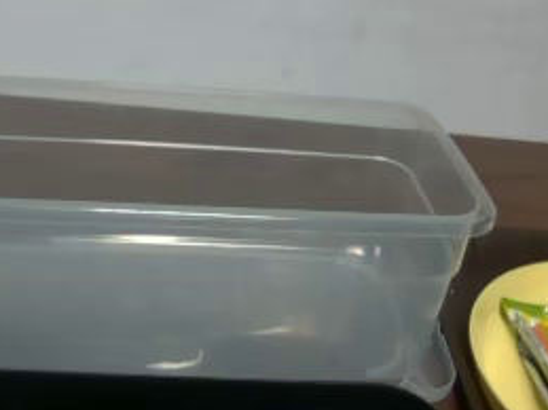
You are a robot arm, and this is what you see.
| the spot at <229, 79> observed depth | 59 cm |
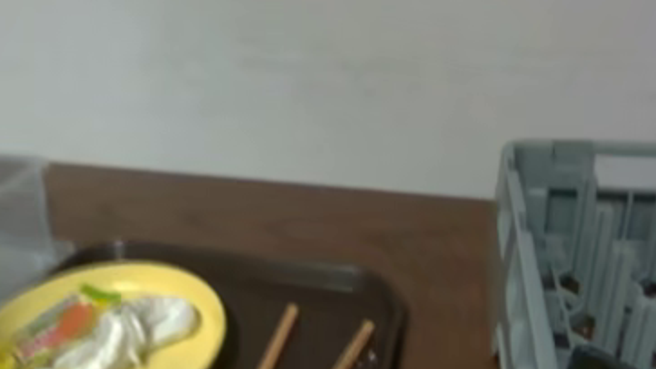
| the spot at <239, 123> observed depth | 66 cm |
